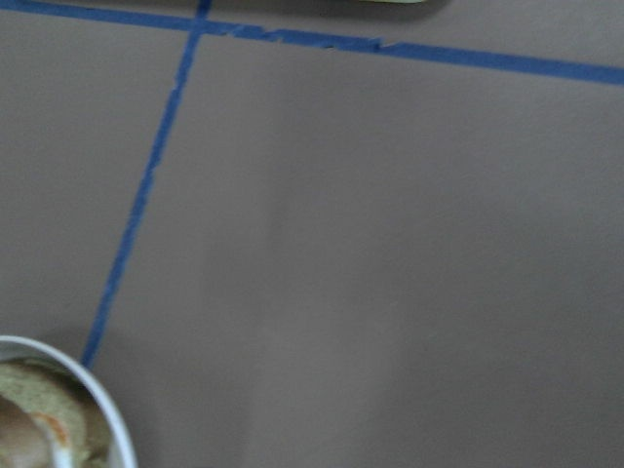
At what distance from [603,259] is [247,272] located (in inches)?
7.95

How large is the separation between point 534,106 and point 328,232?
0.461 feet

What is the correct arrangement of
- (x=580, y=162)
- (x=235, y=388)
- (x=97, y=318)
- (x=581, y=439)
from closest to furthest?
(x=581, y=439), (x=580, y=162), (x=235, y=388), (x=97, y=318)

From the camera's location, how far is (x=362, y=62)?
0.950 ft

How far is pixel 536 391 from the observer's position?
0.24m

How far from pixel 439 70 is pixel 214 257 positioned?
0.18m

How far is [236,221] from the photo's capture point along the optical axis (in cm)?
29.2

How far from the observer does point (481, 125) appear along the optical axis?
0.874 feet

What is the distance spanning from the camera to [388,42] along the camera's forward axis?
28.8 cm

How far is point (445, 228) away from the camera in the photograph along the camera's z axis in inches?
10.33

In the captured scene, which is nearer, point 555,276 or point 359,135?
point 555,276

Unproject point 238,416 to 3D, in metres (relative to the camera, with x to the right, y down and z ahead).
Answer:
(-0.045, 0.111, 0.272)

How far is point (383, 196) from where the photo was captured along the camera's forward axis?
0.27 m

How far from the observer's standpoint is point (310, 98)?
29.4 centimetres

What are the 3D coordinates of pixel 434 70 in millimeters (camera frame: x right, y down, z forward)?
(75, -100, 278)

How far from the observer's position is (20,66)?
0.36 meters

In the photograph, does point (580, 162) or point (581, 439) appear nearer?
point (581, 439)

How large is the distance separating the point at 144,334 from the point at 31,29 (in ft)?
0.88

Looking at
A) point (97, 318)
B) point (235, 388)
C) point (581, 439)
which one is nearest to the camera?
point (581, 439)

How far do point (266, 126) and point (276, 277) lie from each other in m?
0.10

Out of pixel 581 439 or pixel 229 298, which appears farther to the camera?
pixel 229 298

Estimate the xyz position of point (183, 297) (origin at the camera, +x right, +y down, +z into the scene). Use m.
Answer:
(-0.084, 0.042, 0.292)

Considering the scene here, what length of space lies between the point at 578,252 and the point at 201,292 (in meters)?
0.22
